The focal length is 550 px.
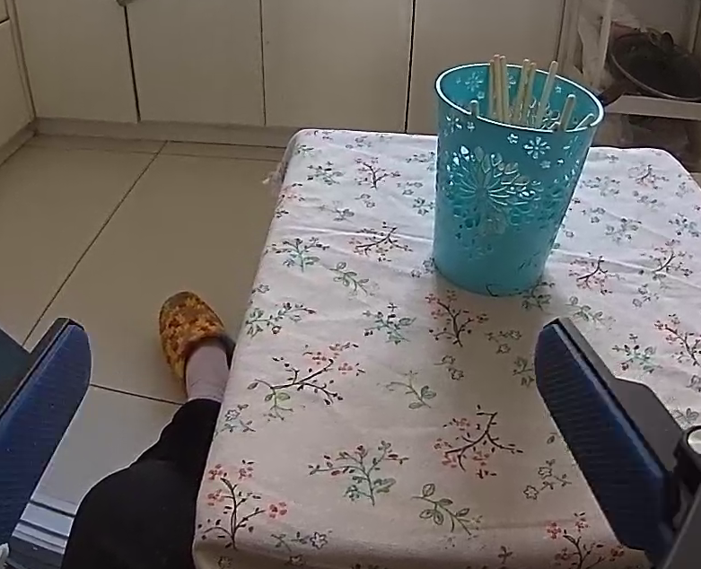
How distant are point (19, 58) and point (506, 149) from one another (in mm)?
1490

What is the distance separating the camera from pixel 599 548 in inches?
10.93

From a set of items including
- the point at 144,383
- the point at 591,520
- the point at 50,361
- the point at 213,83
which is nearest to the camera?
the point at 50,361

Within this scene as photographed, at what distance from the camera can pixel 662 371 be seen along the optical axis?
37.9cm

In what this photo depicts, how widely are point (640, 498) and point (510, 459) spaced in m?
0.272

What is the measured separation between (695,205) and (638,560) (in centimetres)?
43.0

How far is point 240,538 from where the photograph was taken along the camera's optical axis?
0.928ft

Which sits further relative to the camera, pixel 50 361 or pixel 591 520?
pixel 591 520

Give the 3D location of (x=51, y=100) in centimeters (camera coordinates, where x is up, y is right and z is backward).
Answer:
(50.3, -87.1, -137.2)

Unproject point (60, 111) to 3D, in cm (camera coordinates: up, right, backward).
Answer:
(47.5, -84.7, -139.5)

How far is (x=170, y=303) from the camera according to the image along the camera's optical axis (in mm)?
938

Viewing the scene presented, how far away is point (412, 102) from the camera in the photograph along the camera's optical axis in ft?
4.326

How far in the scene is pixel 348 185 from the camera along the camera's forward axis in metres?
0.559

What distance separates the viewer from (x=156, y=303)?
3.310 ft

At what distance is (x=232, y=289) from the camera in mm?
1056

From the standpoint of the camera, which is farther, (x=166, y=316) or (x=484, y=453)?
(x=166, y=316)

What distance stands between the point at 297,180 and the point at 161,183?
0.871 meters

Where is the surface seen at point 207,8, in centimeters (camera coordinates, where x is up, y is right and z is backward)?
(65.8, -34.4, -118.1)

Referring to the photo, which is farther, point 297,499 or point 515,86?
point 515,86

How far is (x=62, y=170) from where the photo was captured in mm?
1336

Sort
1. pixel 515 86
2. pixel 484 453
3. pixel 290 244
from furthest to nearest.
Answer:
1. pixel 290 244
2. pixel 515 86
3. pixel 484 453

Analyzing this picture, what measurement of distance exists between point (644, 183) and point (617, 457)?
1.969 feet

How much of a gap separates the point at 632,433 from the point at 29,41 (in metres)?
1.645
